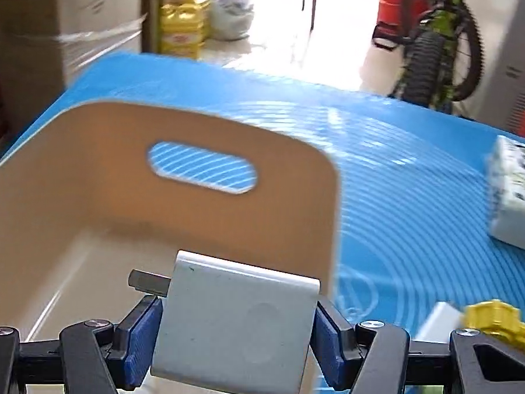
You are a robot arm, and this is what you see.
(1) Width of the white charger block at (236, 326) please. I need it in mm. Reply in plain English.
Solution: The span of the white charger block at (236, 326) from edge to edge is 41 mm.
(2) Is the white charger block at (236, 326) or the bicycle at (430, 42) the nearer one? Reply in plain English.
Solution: In the comparison between the white charger block at (236, 326) and the bicycle at (430, 42), the closer to the camera is the white charger block.
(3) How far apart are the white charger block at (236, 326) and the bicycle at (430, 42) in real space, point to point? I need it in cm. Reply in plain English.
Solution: As the crow flies, the white charger block at (236, 326) to the bicycle at (430, 42) is 73.6 cm.
